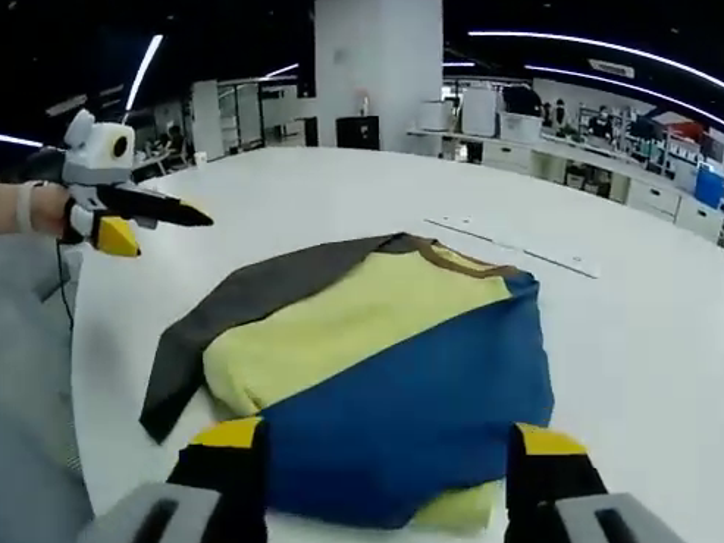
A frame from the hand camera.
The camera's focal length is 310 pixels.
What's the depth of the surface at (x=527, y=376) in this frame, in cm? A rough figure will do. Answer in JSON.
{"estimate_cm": 19}
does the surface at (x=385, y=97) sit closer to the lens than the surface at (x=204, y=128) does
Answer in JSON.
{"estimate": true}
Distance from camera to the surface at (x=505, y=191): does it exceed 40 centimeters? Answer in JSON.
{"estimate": true}
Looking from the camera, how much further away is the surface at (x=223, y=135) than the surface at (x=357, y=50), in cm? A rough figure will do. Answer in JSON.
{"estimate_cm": 311}
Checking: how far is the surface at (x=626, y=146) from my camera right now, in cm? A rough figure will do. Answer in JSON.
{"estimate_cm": 369}
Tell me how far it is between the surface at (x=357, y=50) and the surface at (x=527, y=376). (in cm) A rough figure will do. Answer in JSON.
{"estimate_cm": 318}
